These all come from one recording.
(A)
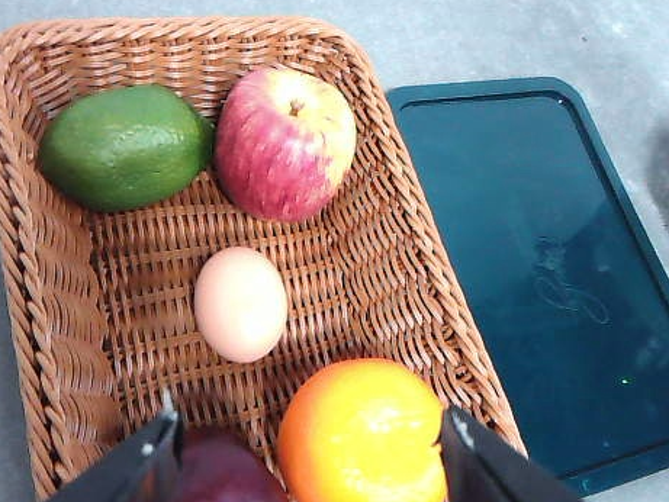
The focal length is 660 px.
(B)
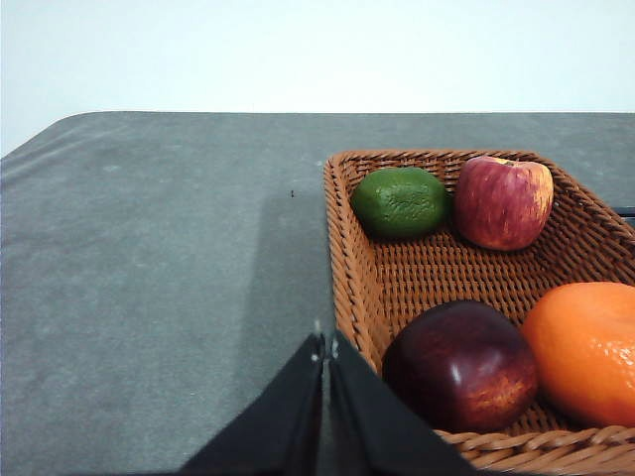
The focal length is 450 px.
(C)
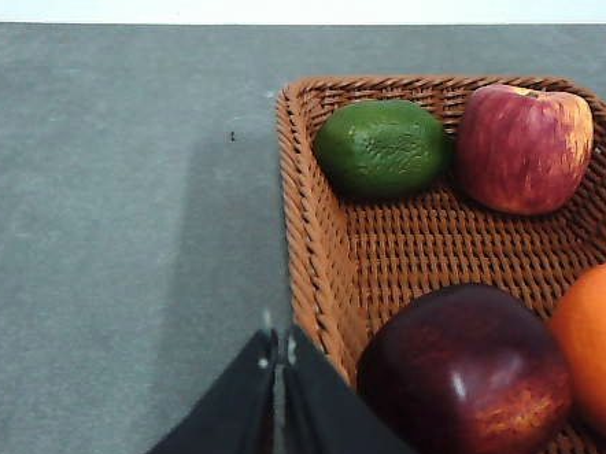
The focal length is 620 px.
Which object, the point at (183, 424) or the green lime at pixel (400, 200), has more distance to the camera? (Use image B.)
the green lime at pixel (400, 200)
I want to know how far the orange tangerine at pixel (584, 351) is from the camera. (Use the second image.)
Depth: 0.205 m.
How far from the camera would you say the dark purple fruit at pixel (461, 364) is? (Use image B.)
0.192 m, roughly.
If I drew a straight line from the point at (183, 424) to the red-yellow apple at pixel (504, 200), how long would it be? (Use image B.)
Around 0.255 m, point to point.
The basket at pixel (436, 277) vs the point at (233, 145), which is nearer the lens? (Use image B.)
The basket at pixel (436, 277) is closer to the camera.
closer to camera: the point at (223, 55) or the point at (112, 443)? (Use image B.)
The point at (112, 443) is nearer.
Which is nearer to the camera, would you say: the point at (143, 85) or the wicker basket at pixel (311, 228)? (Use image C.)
The wicker basket at pixel (311, 228) is closest.
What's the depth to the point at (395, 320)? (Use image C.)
About 0.223 m.
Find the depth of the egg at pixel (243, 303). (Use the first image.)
Roughly 0.302 m from the viewpoint.
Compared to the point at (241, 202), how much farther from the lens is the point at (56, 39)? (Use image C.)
The point at (56, 39) sits 0.262 m further back.
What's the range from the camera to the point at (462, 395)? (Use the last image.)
It's about 0.193 m away.
